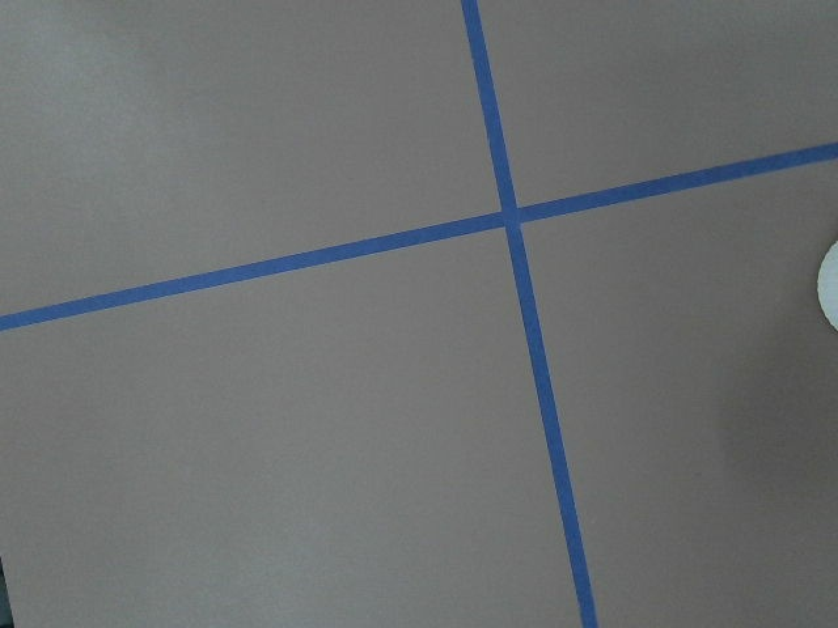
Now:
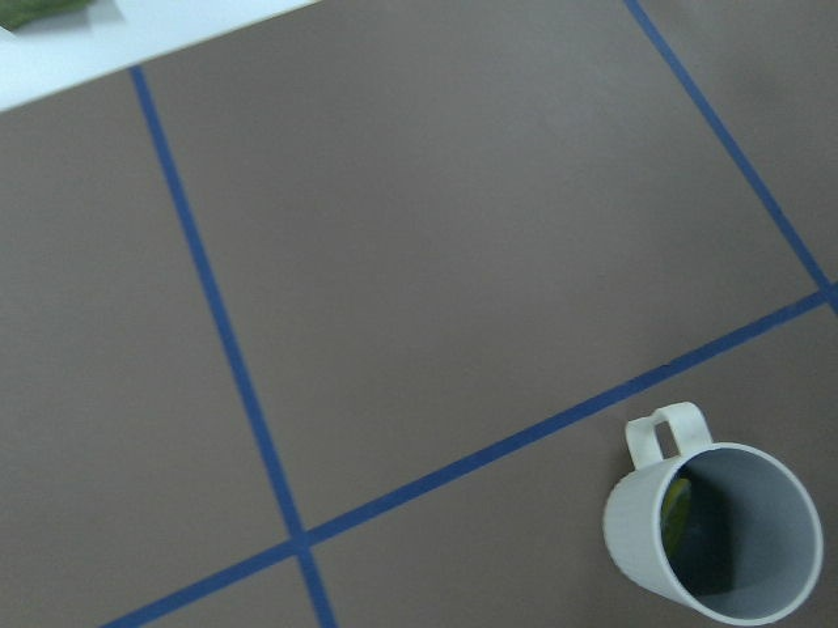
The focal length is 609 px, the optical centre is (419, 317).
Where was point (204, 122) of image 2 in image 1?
out of view
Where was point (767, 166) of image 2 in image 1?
out of view
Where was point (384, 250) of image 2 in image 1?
out of view
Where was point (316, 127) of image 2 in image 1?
out of view
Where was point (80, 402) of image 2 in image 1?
[245, 25]
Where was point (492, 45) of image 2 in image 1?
out of view
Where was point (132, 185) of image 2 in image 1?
out of view
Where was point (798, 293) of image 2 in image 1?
out of view
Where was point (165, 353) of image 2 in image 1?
out of view
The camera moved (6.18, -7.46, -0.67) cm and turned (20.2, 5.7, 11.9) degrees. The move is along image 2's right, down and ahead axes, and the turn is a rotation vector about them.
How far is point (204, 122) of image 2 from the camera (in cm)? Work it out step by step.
Match in image 1: out of view, so can't triangulate
Estimated depth ~ 50.6 cm
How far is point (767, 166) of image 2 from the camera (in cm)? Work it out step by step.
Match in image 1: out of view, so can't triangulate
Estimated depth ~ 47.8 cm
